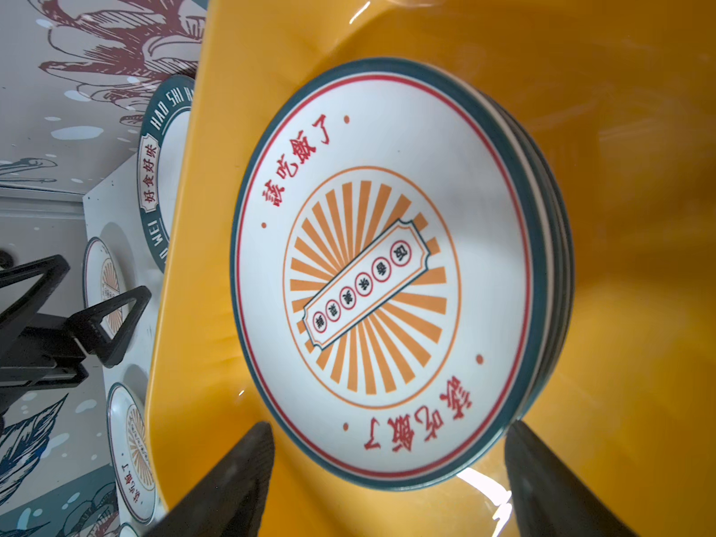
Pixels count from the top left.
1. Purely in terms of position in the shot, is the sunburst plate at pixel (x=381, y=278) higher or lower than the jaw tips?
Higher
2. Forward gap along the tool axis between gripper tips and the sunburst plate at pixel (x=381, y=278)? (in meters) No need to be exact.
0.06 meters
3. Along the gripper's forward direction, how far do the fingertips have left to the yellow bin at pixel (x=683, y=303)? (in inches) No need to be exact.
1 inch
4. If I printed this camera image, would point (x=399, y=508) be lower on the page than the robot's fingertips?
Yes
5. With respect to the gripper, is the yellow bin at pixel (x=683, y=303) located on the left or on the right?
Right
